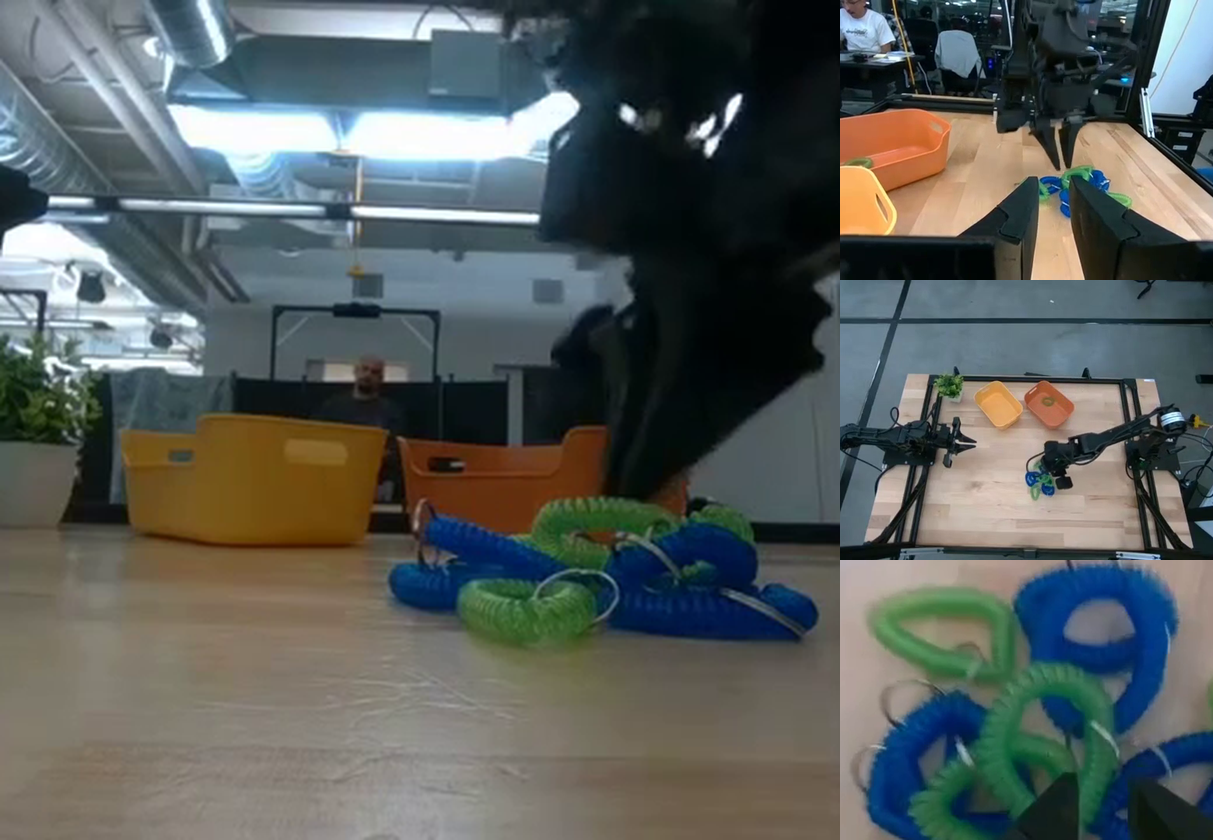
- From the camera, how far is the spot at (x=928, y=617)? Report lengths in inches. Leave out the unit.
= 7
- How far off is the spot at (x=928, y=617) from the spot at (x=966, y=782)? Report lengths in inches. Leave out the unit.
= 3
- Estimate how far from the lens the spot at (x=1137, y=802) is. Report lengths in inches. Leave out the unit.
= 4
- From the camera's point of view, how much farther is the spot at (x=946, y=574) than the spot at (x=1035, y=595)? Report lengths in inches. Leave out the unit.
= 1
